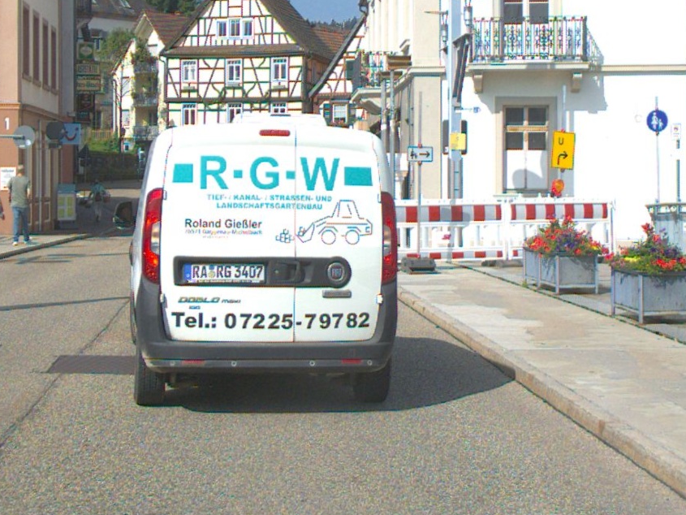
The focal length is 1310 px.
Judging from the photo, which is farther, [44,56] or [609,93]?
[44,56]

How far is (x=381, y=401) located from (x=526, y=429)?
1.10 m

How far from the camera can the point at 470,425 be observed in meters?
8.35

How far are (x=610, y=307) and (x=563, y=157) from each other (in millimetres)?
9081

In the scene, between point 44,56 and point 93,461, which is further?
point 44,56

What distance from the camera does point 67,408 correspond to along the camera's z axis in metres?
8.75

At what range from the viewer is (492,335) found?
40.2 feet

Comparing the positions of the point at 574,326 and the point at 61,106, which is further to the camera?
the point at 61,106

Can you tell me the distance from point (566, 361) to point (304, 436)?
317 cm

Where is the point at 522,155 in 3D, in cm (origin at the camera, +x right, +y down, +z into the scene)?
(380, -205, 2768)

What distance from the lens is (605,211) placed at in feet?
75.4

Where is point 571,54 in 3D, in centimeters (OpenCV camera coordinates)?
(478, -406, 2731)

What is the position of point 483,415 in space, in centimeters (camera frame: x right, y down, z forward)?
(93, 99, 871)

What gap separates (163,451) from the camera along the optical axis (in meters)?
7.52

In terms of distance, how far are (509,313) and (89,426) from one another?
687 cm

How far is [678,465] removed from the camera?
22.6ft

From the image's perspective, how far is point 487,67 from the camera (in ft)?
87.7

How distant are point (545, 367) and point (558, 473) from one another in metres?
3.20

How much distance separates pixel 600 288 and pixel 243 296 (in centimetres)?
894

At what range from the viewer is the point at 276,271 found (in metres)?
8.32

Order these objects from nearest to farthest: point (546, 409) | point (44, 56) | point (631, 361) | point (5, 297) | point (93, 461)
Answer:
point (93, 461), point (546, 409), point (631, 361), point (5, 297), point (44, 56)

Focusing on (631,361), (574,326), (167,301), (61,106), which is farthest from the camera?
(61,106)

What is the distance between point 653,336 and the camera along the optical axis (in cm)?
1190
